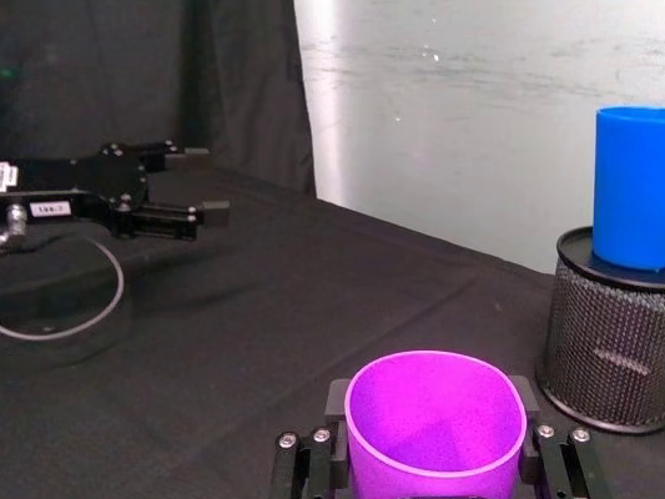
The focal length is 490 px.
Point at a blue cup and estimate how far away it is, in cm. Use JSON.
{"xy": [653, 185], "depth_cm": 24.7}
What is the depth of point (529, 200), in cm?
79.3
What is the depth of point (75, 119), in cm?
72.4
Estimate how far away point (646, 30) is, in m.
0.618
